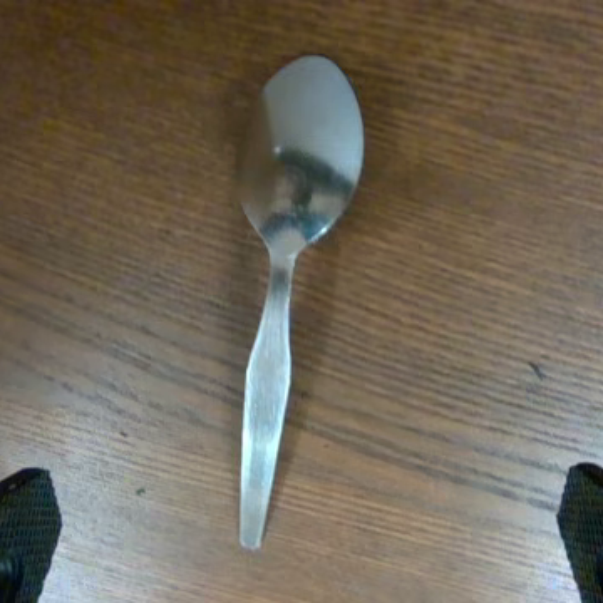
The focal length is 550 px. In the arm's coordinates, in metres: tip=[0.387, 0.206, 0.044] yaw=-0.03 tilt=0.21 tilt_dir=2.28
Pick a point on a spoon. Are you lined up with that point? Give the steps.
Spoon: pixel (302, 159)
Where the gripper would land: (338, 372)
Error right in the image ~ -0.008 m
Error up in the image ~ 0.056 m
Image right, in the arm's axes = (cos(yaw), sin(yaw)) = (cos(-0.03), sin(-0.03)) = (1.000, -0.030)
Image up, in the arm's axes = (-sin(yaw), cos(yaw)) = (0.030, 1.000)
Move = error right * image right + error up * image up = -0.008 * (1.000, -0.030) + 0.056 * (0.030, 1.000) = (-0.006, 0.056) m
Target = tip + move = (0.387, 0.206) + (-0.006, 0.056) = (0.381, 0.262) m
Length of the move = sqrt((-0.006)**2 + 0.056**2) = 0.056 m
Lined up (within 0.02 m)? 0.056 >= 0.02, so no
